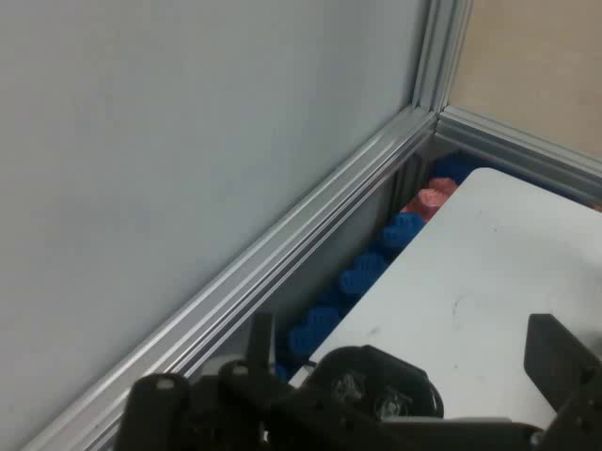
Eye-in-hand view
Along the viewing direction, how far away is the spot at pixel (368, 36)? In centimetres, please. Return JSON. Answer: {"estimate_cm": 76.7}
Looking at this photo, is the spot at pixel (435, 241) or the spot at pixel (533, 110) farther from where the picture was taken? Return JSON. Answer: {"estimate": "spot at pixel (533, 110)"}
Estimate the camera's range to the spot at pixel (22, 215). In centimetres, please. Return JSON. Answer: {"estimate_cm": 43.2}
